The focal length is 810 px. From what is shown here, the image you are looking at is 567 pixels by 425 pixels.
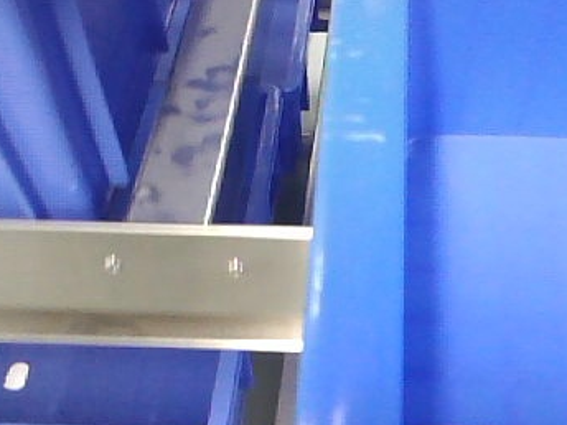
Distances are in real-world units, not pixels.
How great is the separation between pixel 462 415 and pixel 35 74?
0.201 metres

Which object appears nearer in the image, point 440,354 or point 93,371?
point 440,354

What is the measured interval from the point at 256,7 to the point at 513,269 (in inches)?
9.25

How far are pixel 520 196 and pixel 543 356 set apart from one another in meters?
0.068

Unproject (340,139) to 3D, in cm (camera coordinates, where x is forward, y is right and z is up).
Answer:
(13.7, 1.0, 1.2)

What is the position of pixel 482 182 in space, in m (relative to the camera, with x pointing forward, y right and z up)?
(0.332, 0.082, 0.013)

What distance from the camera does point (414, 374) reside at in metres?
0.294

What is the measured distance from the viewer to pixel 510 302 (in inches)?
11.95

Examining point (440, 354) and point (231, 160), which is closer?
point (440, 354)

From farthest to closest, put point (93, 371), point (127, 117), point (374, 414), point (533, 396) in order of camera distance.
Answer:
point (93, 371) > point (127, 117) > point (533, 396) > point (374, 414)

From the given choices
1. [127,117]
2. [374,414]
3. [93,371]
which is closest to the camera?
[374,414]

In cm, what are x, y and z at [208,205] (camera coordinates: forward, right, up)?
(38.9, -3.5, 0.3)

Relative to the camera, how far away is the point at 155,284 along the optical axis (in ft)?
1.277

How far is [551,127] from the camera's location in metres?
0.332

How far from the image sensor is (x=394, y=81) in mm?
146

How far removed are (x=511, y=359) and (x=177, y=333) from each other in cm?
18.4

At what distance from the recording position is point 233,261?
1.235 ft

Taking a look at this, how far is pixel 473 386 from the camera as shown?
282mm

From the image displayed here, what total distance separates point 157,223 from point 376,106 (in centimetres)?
25.0

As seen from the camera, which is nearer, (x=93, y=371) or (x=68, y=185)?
(x=68, y=185)

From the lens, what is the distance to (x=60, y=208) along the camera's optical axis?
384mm

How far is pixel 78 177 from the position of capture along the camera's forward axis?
36.9 centimetres

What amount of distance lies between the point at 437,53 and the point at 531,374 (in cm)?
12.2
